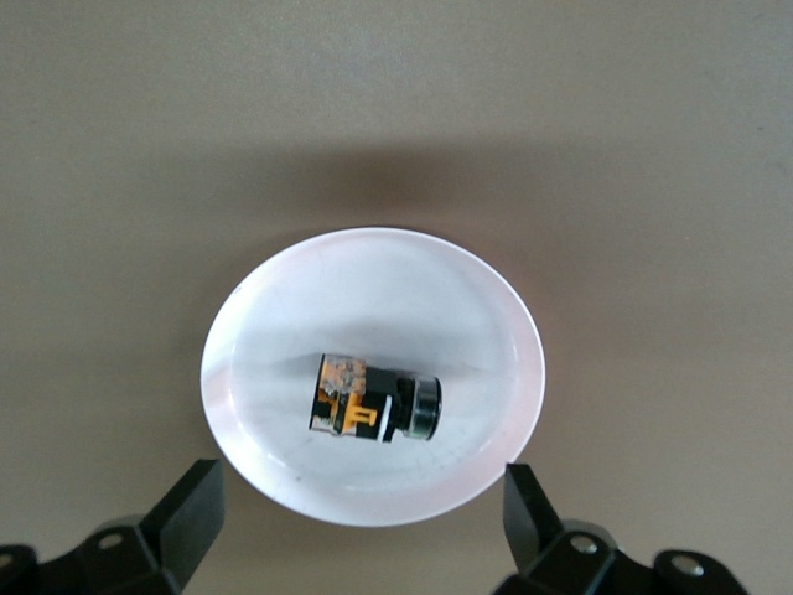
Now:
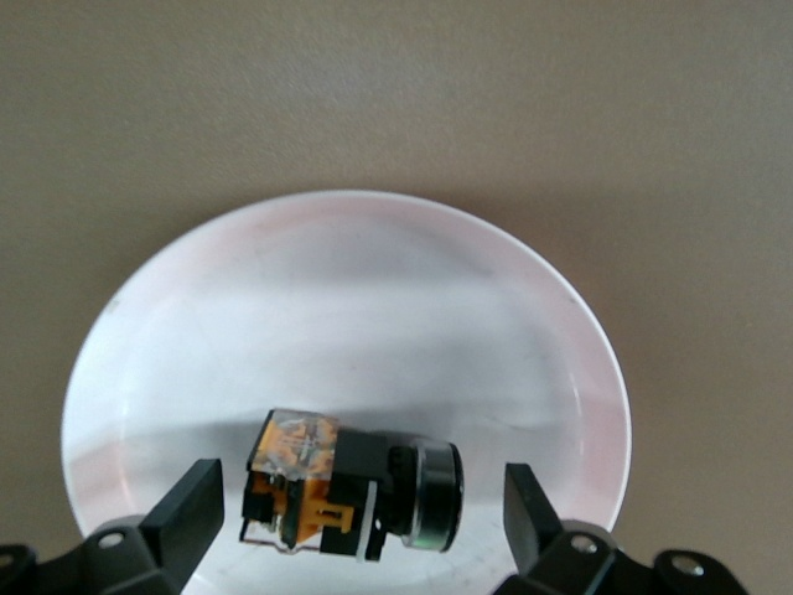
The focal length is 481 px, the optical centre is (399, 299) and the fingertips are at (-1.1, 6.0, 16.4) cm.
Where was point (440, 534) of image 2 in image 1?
[426, 429]
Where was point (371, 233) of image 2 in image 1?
[390, 250]
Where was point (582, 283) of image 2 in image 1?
[521, 285]
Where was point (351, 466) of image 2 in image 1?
[376, 387]
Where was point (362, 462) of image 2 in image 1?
[382, 386]
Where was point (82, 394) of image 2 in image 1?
[212, 341]
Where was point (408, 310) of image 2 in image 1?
[411, 295]
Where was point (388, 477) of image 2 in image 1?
[397, 395]
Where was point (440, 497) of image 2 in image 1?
[427, 409]
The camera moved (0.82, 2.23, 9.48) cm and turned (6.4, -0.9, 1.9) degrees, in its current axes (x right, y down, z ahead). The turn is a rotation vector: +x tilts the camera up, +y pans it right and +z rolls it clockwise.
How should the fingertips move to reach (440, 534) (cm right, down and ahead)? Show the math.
Same point in image 1: (426, 429)
Lens distortion: small
Without the rotation = (426, 429) rotated by (-6.4, 0.9, -1.9) degrees = (440, 488)
Disparity in y = 488 − 534 = -46 px
Pixels from centre = 488 − 299 = 189 px
Depth = (focal length × move down − pixels from centre × move ahead) ÷ disparity = (481 × 2.23 − 189 × 9.48) ÷ (-46) = (1072.63 − 1791.72) ÷ (-46) = -719.09 ÷ (-46) = 15.6 cm
Right of the camera = (x − centre x) × depth ÷ focal length = (440 − 399) × 15.6 ÷ 481 = 1.3 cm
Down from the camera = (y − centre y) × depth ÷ focal length = (534 − 299) × 15.6 ÷ 481 = 7.6 cm
Offset = (right, down, depth) − fingertips = (1.3, 7.6, 15.6) − (-1.1, 6.0, 16.4) = (2.4, 1.6, -0.8) cm
Between the fingers? maybe
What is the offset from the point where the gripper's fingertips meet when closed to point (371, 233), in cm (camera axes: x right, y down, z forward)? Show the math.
Same point in image 1: (390, 250)
Lens distortion: small
Without the rotation = (390, 250) rotated by (-6.4, 0.9, -1.9) degrees = (397, 304)
Disparity in y = 304 − 233 = 71 px
Pixels from centre = 304 − 299 = 5 px
Depth = (focal length × move down − pixels from centre × move ahead) ÷ disparity = (481 × 2.23 − 5 × 9.48) ÷ 71 = (1072.63 − 47.4) ÷ 71 = 1025.23 ÷ 71 = 14.4 cm
Right of the camera = (x − centre x) × depth ÷ focal length = (371 − 399) × 14.4 ÷ 481 = -0.8 cm
Down from the camera = (y − centre y) × depth ÷ focal length = (233 − 299) × 14.4 ÷ 481 = -2.0 cm
Offset = (right, down, depth) − fingertips = (-0.8, -2.0, 14.4) − (-1.1, 6.0, 16.4) = (0.3, -8.0, -2.0) cm
Between the fingers? no
